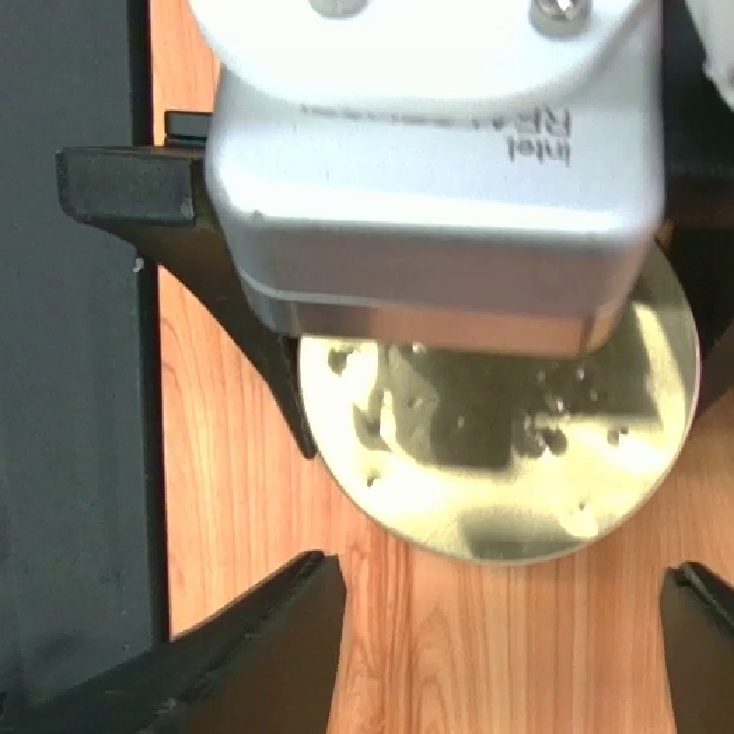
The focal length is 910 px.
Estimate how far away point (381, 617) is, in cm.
26.3
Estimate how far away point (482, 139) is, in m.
0.079
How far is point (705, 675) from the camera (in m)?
0.116
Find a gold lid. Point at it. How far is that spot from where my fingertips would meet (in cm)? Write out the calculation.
Where the fingertips would meet: pixel (498, 586), depth ≈ 14.9 cm
Gold lid: pixel (497, 454), depth ≈ 18.6 cm
Forward = object depth − fingertip depth = 18.6 − 14.9 = 3.7 cm
Right of the fingertips ≈ 0.0 cm
Down from the fingertips ≈ -2.3 cm
Total distance = √(forward² + right² + down²) = √(3.7² + 0.0² + (-2.3)²) = 4.4 cm
